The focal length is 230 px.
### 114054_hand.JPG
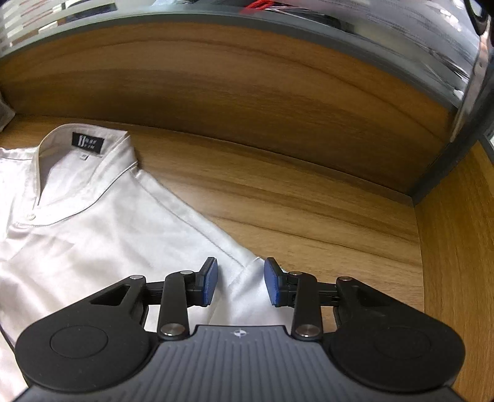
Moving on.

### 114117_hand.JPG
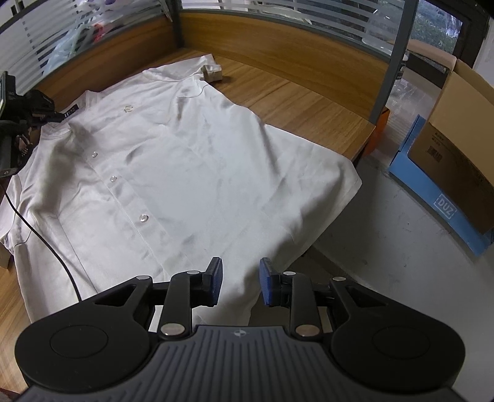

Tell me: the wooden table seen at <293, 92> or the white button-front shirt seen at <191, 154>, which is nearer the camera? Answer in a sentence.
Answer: From the camera's viewpoint, the closer of the wooden table seen at <293, 92> and the white button-front shirt seen at <191, 154> is the white button-front shirt.
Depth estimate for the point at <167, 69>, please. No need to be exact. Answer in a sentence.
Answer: From the look of it, the point at <167, 69> is 0.50 metres from the camera.
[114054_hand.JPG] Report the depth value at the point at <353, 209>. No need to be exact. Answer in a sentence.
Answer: The point at <353, 209> has a depth from the camera of 0.20 metres.
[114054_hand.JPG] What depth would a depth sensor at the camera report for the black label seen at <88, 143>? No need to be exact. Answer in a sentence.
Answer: The camera depth at the black label seen at <88, 143> is 0.21 metres.
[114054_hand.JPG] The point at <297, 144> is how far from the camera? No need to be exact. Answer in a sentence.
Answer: Relative to the camera, the point at <297, 144> sits at a depth of 0.22 metres.
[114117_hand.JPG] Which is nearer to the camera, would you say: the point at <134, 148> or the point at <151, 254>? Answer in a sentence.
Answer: Of the point at <134, 148> and the point at <151, 254>, nearest the camera position is the point at <151, 254>.
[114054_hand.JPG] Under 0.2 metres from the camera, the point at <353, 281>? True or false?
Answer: true
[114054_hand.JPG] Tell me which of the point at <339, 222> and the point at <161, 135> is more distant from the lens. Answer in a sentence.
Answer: In terms of distance to the camera, between the point at <339, 222> and the point at <161, 135> the larger belongs to the point at <161, 135>.
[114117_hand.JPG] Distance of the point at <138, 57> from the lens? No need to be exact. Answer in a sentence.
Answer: Seen from the camera, the point at <138, 57> lies at a depth of 0.50 metres.
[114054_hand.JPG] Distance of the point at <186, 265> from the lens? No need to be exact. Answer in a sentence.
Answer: The point at <186, 265> sits 0.16 metres from the camera.
